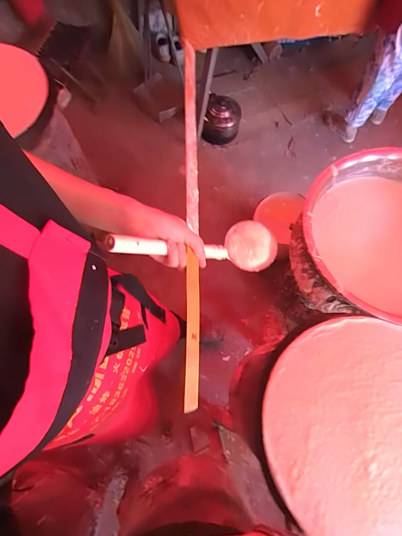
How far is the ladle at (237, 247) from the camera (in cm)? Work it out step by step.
Endpoints: (109, 234), (276, 257)
Actual size ≈ 26.0 cm
Size in pixels = sqrt((276 - 109)^2 + (257 - 234)^2) = 169 px
Focal length ≈ 290 px
Depth = focal length * actual size / size in pixels = 290 * 26.0 / 169 = 44.6 cm
